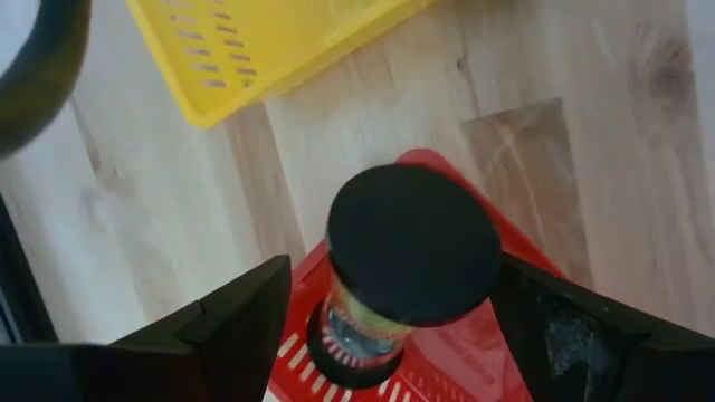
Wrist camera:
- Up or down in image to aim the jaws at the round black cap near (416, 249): up
